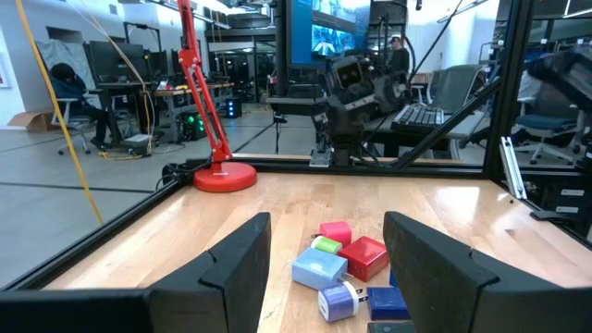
Operator: Answer this for the image: the spot at x=226, y=57 closer to the camera than the spot at x=264, y=220?
Robot: nope
Operator: how far away is the spot at x=472, y=318 from the camera in this shot
Measure in mm.
Robot: Along the camera's viewing axis, the spot at x=472, y=318 is 60 mm out.
Operator: Looking at this photo, what's the depth of the spot at x=32, y=66 (mm)?
Robot: Measured from the camera, the spot at x=32, y=66 is 4961 mm away.
Operator: Please determine how far apart the spot at x=198, y=54 and the spot at x=264, y=220 are. Measure in mm.
Robot: Taking depth into account, the spot at x=198, y=54 and the spot at x=264, y=220 are 670 mm apart.
Operator: is the spot at x=226, y=49 behind the spot at x=198, y=54 depth-wise
Robot: yep
Operator: Measure the spot at x=175, y=206 to the spot at x=226, y=49, straight line. Measure in mm.
Robot: The segment joining the spot at x=175, y=206 and the spot at x=226, y=49 has a length of 5383 mm.
Operator: camera to the spot at x=175, y=206 distance pls
Measure in mm.
Robot: The spot at x=175, y=206 appears at a camera distance of 589 mm.
